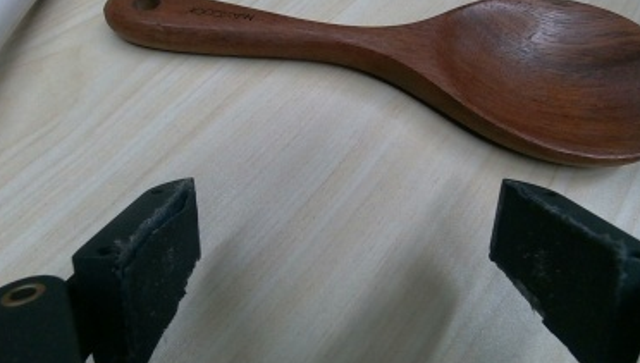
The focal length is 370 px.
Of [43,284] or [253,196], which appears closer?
[43,284]

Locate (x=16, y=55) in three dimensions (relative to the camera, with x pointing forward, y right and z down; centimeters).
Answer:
(13.9, -11.6, -4.8)

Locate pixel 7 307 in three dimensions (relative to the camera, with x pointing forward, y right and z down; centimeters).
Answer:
(5.6, -4.7, 1.9)

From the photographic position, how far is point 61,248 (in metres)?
0.110

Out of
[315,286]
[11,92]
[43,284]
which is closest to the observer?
[43,284]

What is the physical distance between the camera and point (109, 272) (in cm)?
6.0

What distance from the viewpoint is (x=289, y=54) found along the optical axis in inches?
5.59

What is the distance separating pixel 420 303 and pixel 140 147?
0.104 meters

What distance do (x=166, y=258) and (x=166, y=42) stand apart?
0.316ft

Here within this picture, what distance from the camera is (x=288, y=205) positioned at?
0.398ft

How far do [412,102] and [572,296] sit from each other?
89mm

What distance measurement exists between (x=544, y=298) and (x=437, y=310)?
0.121ft

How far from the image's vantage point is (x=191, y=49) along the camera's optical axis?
0.458ft

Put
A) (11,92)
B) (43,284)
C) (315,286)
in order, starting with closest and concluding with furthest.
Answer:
(43,284) → (315,286) → (11,92)

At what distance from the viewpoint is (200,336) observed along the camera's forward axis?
10.3 cm

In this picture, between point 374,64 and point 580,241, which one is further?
point 374,64

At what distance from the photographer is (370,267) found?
11.5 centimetres

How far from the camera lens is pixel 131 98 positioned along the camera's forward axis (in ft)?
0.441

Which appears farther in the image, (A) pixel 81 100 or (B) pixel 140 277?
(A) pixel 81 100

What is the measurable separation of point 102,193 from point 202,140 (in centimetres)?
3.6

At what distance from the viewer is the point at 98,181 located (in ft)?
0.394

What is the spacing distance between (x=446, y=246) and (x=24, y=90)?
0.158 meters

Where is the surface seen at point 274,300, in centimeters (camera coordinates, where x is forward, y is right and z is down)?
(10.9, -1.3, 3.4)
